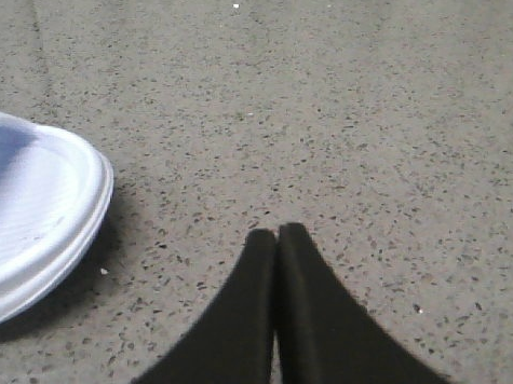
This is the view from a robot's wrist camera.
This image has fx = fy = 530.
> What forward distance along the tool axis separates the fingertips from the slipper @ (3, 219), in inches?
2.5 inches
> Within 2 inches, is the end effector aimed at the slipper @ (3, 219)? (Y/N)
N
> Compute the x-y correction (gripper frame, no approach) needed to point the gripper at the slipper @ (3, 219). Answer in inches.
left: 3.7 inches, then down: 1.0 inches
